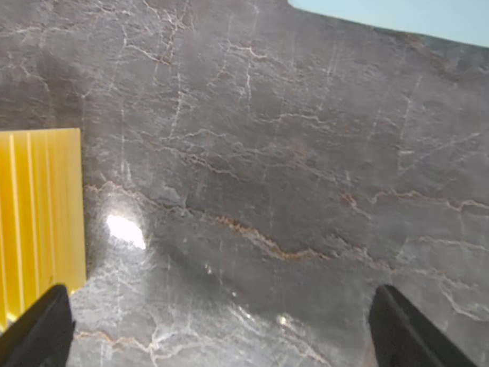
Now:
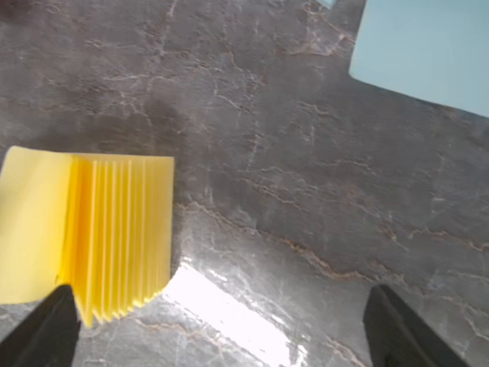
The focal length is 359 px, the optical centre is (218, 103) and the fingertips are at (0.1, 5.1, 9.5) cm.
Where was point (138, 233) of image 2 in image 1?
[38, 227]
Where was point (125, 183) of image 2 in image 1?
[11, 166]
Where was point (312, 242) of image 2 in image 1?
[255, 218]
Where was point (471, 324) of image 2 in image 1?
[450, 299]
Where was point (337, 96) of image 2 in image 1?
[276, 34]
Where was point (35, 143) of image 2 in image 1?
out of view
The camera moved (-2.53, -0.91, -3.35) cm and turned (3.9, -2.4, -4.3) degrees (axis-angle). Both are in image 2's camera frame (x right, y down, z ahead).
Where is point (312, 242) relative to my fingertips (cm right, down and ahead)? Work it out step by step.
Match in image 1: (255, 218)
Lens distortion: small
Corrected for the turn = (255, 218) rotated by (-3.9, 2.4, 4.3) degrees = (261, 249)
Shift in x = 261 - 312 = -51 px
Pixels from centre = 261 - 218 = 43 px
Depth = (focal length * move right - pixels from centre * move ahead) / shift = (359 * (-2.53) - 43 * (-3.35)) / (-51) = (-908.27 - (-144.05)) / (-51) = -764.22 / (-51) = 15.0 cm
Right of the camera ~ 3.9 cm
Down from the camera ~ 5.4 cm
Offset = (right, down, depth) - fingertips = (3.9, 5.4, 15.0) - (0.1, 5.1, 9.5) = (3.8, 0.3, 5.5) cm
Would the fingertips close on that exact spot? no
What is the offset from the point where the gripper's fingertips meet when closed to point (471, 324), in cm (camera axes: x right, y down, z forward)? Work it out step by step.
Match in image 1: (450, 299)
Lens distortion: small, but non-square pixels can throw off triangulation
Estimated depth ~ 14.0 cm
Right of the camera ~ 9.9 cm
Down from the camera ~ 8.1 cm
Offset = (right, down, depth) - fingertips = (9.9, 8.1, 14.0) - (0.1, 5.1, 9.5) = (9.8, 3.0, 4.5) cm
Would the fingertips close on that exact spot? no
